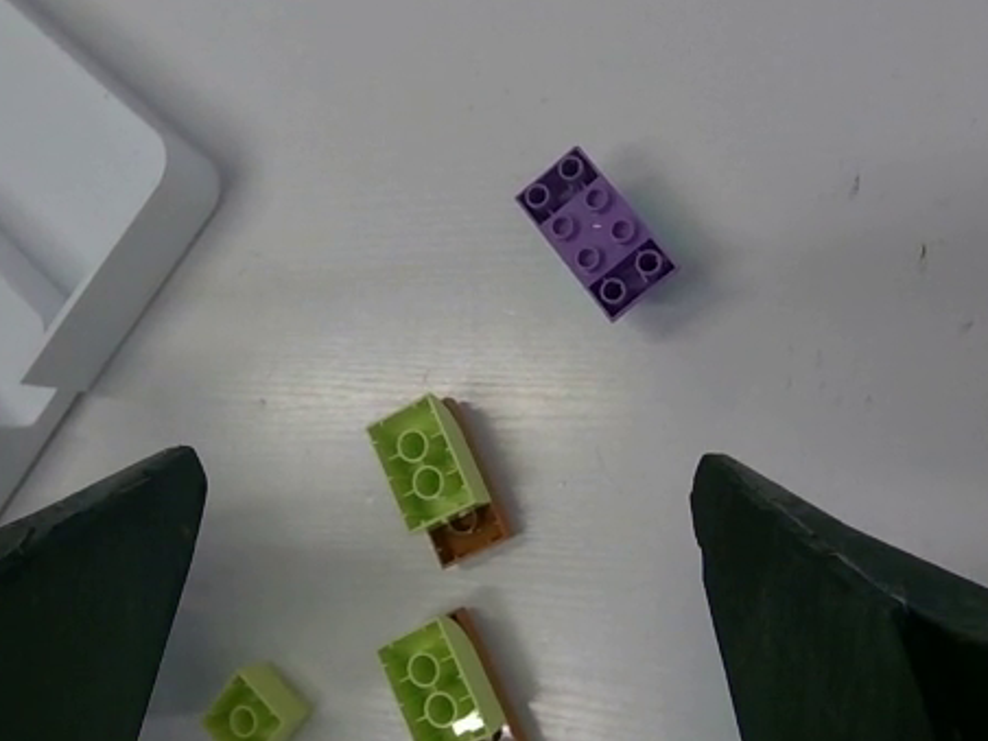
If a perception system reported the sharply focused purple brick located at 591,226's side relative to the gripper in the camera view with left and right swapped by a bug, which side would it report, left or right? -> left
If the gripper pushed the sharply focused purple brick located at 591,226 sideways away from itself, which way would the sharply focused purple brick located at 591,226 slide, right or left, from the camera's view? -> right
